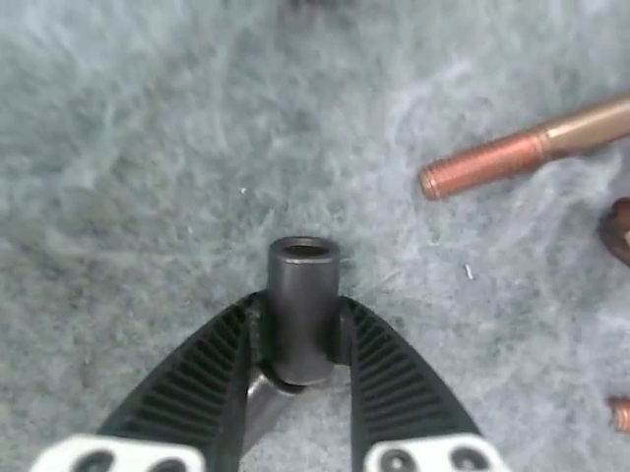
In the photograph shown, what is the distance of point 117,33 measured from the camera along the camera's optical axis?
0.106 metres

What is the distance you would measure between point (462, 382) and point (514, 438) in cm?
2.6

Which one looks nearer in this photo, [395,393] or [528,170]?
[395,393]

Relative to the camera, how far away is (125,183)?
11.5 cm

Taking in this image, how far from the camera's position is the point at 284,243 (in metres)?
0.117

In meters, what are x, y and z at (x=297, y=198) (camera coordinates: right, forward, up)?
(-0.007, 0.117, 0.010)

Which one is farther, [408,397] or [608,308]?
[608,308]

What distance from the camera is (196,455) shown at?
0.075 meters

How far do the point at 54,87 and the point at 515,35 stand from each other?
0.113m

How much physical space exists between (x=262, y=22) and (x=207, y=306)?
2.95 inches

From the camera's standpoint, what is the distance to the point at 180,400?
8.8cm

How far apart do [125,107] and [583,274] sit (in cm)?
12.9

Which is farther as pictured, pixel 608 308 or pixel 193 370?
pixel 608 308

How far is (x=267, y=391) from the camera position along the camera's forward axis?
11.5 cm

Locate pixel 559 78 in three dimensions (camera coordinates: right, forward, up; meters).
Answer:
(0.058, 0.110, 0.039)

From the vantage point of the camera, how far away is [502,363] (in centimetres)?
12.9

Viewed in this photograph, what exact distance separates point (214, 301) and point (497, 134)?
0.087 metres

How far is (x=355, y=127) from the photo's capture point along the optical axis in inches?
4.43

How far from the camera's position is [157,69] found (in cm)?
10.9

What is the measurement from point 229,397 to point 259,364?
25 millimetres

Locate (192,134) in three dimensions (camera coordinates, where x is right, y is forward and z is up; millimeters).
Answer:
(-34, 112, 26)
